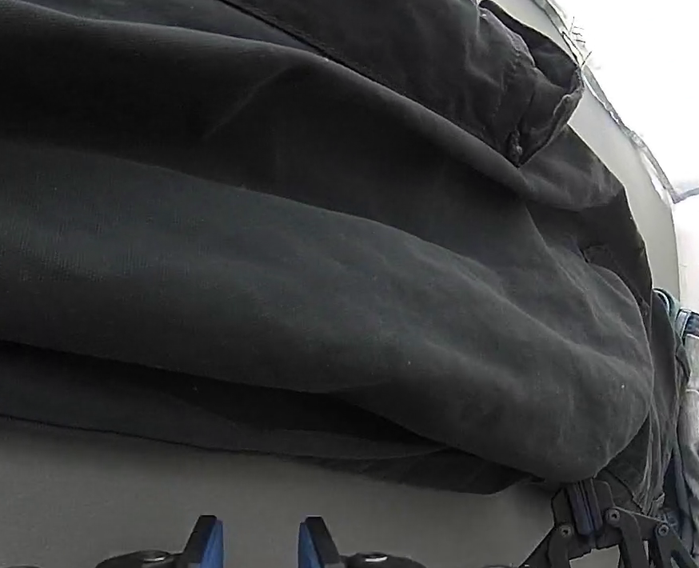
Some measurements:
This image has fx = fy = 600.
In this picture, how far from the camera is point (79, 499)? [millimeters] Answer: 147mm
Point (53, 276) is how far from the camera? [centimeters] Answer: 12cm
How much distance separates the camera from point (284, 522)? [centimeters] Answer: 20cm
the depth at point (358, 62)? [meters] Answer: 0.21m
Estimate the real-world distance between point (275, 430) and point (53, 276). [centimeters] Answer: 9cm
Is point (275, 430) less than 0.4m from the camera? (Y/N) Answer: Y
